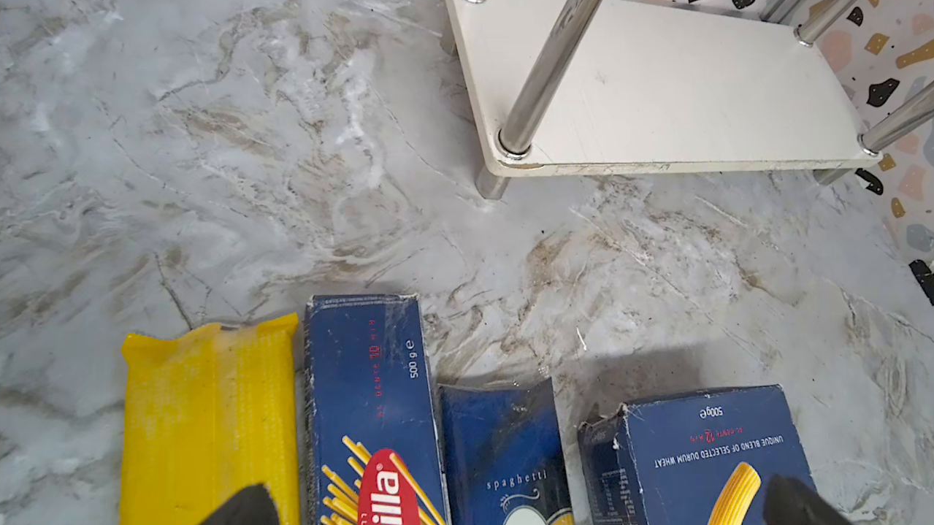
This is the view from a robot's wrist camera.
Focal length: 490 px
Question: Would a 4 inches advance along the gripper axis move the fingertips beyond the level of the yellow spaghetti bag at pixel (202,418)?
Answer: nope

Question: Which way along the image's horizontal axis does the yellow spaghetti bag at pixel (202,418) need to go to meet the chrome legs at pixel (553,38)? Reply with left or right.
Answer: right

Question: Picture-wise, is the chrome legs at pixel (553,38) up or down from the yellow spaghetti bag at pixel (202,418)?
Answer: up

